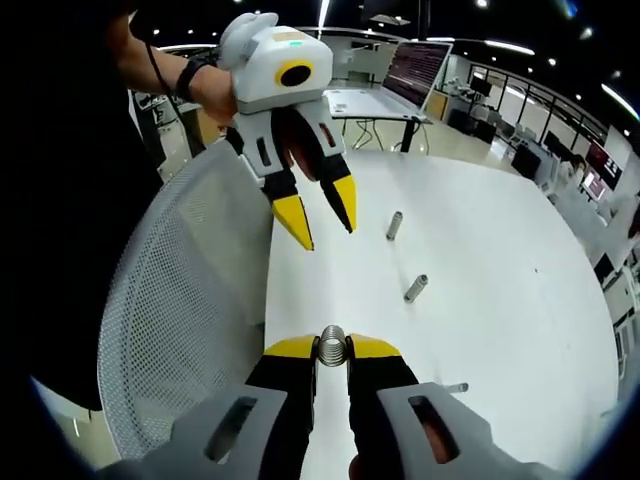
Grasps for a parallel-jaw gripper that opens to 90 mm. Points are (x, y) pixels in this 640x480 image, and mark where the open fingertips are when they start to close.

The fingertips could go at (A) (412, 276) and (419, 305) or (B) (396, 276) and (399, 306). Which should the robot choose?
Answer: A

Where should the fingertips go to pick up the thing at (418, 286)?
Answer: [[404, 282], [425, 298]]

